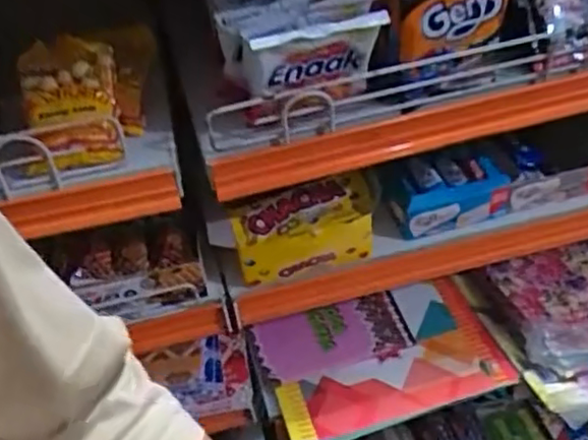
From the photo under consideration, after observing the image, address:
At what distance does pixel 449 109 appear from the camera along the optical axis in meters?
0.56

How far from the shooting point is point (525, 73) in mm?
573

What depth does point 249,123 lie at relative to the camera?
551mm

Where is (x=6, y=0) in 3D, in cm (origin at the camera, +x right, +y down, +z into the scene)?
(-24.5, -18.7, 55.9)

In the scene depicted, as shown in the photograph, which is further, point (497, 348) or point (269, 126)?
point (497, 348)

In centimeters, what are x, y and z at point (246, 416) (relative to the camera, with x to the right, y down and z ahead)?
(-6.1, 25.2, 82.9)

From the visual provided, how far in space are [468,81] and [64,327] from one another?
15.58 inches

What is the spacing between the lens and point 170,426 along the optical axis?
41.1 cm

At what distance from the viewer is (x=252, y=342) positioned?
36.31 inches

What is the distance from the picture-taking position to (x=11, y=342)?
300 millimetres

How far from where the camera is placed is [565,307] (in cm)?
87.4

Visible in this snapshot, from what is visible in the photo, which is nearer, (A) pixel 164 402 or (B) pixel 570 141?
(A) pixel 164 402

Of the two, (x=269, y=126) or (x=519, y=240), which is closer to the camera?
(x=269, y=126)

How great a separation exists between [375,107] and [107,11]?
0.835ft

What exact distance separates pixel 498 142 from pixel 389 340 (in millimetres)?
315

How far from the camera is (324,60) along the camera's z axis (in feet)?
1.64

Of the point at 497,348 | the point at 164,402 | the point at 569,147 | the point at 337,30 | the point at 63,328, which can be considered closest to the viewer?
the point at 63,328

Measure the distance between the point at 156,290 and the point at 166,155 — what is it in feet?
0.56

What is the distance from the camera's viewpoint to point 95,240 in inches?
26.91

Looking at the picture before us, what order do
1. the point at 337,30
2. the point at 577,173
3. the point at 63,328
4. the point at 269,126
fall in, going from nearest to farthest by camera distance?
the point at 63,328 < the point at 337,30 < the point at 269,126 < the point at 577,173

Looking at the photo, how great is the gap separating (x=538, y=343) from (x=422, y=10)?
1.695 feet

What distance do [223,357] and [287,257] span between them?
0.776ft

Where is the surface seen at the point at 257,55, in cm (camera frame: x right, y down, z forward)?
(-2.6, -12.1, 47.7)
